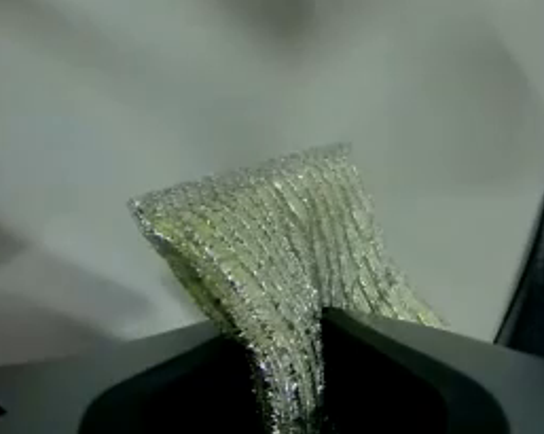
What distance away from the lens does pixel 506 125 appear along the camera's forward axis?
9.1cm

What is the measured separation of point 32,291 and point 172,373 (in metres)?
0.066

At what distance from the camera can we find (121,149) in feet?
0.345

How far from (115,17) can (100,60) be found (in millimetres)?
16

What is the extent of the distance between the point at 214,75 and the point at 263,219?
5.8cm

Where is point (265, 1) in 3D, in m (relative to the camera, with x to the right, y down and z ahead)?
(-0.004, -0.086, 0.110)

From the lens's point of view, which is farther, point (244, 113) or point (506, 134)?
point (244, 113)

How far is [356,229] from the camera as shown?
115mm

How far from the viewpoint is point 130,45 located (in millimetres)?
98

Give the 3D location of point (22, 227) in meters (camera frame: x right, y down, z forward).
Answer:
(-0.083, 0.007, 0.095)

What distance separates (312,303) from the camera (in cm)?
10.1

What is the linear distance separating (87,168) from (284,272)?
0.240 feet

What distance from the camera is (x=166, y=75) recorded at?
0.106 meters

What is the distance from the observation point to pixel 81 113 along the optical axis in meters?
0.097

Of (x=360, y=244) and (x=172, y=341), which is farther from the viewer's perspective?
(x=360, y=244)

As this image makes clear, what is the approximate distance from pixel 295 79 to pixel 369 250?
0.242 ft

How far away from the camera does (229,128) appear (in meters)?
0.118

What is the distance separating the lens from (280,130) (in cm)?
12.3

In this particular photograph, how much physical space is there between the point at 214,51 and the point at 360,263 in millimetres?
96

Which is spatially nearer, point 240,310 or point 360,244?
point 240,310

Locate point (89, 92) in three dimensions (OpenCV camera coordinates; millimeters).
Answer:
(-63, -39, 97)
